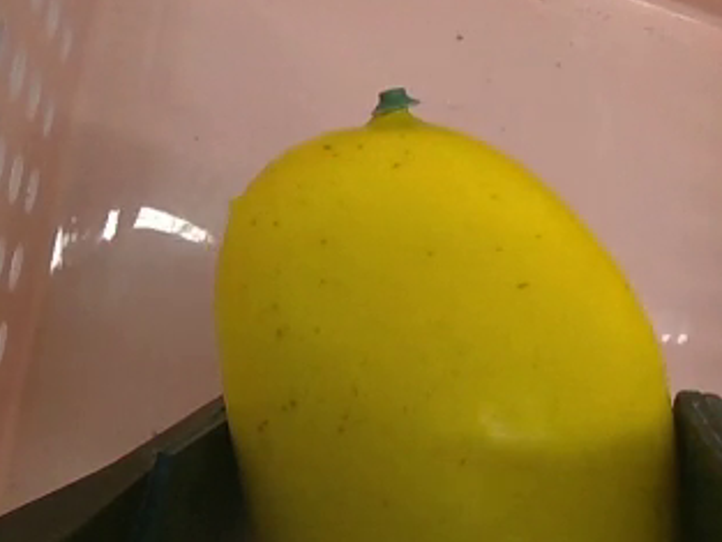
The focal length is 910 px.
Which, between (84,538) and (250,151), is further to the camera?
(250,151)

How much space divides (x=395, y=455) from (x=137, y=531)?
28 mm

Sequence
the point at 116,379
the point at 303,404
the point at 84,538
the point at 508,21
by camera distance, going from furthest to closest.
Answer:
the point at 508,21, the point at 116,379, the point at 303,404, the point at 84,538

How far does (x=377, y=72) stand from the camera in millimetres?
222

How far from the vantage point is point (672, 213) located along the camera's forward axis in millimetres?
237

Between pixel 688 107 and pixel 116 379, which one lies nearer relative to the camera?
pixel 116 379

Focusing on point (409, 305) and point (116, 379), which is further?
point (116, 379)

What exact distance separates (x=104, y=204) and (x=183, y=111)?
27 mm

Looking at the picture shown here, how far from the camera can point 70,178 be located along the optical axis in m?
0.207

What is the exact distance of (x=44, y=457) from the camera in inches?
7.97

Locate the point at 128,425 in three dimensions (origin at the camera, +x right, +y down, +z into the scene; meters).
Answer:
(-0.050, 0.034, 0.207)

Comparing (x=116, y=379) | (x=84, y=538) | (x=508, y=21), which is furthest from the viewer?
(x=508, y=21)

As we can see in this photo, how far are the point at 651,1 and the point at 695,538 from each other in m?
0.164

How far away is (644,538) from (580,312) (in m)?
0.030

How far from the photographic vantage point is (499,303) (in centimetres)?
11.0

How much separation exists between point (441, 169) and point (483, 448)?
3.9 centimetres

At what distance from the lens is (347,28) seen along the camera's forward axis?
8.71 inches

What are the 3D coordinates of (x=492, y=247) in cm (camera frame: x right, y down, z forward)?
(1.7, -0.3, 11.4)

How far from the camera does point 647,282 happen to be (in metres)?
0.234

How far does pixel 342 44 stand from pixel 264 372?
12.5 centimetres

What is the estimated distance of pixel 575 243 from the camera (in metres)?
0.121

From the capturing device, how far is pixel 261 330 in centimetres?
11.7

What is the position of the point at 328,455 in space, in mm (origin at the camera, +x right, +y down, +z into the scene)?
(-4, 22, 108)
